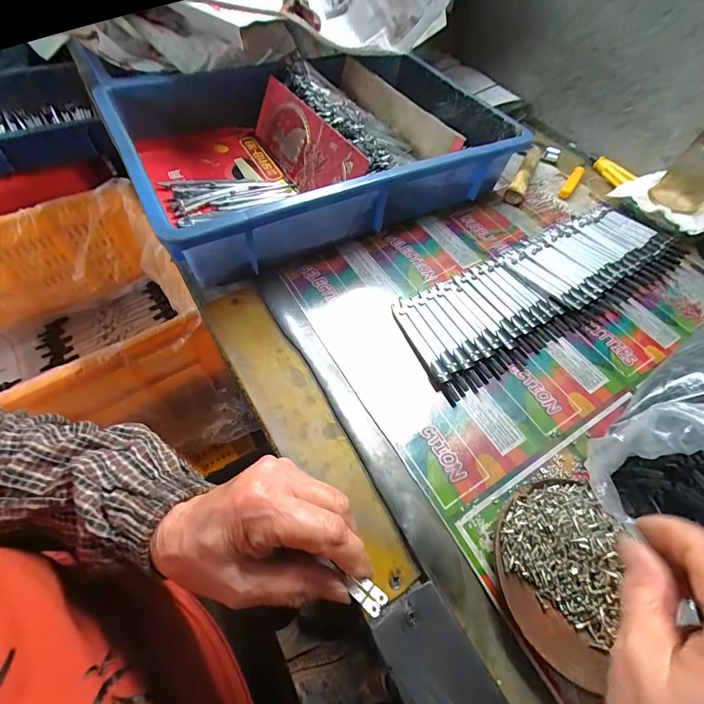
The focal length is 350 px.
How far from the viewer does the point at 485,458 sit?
0.917 ft

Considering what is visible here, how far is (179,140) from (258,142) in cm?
10.3

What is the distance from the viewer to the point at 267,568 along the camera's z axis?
0.179 metres

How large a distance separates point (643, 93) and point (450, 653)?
66.4cm

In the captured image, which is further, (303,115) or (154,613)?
(303,115)

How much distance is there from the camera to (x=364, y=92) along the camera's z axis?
1.540 feet

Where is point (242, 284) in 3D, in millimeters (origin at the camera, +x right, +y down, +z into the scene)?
(-114, -70, 358)

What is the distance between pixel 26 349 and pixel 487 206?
84.5 centimetres

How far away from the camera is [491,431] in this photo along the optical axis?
0.958ft

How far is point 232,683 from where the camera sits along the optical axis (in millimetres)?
282

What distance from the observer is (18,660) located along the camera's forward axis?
168mm

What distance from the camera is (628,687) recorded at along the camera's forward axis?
0.131m

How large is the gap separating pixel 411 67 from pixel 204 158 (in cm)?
33.0

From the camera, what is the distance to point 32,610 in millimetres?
186

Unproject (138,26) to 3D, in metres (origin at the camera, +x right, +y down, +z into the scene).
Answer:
(-0.263, -0.402, 0.427)

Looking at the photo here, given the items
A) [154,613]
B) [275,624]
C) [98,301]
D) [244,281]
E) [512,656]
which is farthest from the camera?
[98,301]

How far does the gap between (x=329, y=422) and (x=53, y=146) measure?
2.786 feet

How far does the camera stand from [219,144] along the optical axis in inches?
18.76

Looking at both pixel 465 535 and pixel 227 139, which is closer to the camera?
pixel 465 535

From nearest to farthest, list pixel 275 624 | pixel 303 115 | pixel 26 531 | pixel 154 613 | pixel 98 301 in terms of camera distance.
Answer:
pixel 26 531 < pixel 154 613 < pixel 303 115 < pixel 275 624 < pixel 98 301

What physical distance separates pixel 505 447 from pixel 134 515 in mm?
268

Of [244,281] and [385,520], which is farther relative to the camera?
[244,281]

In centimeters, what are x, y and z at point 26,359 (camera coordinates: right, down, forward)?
(-62.4, 1.4, 66.2)
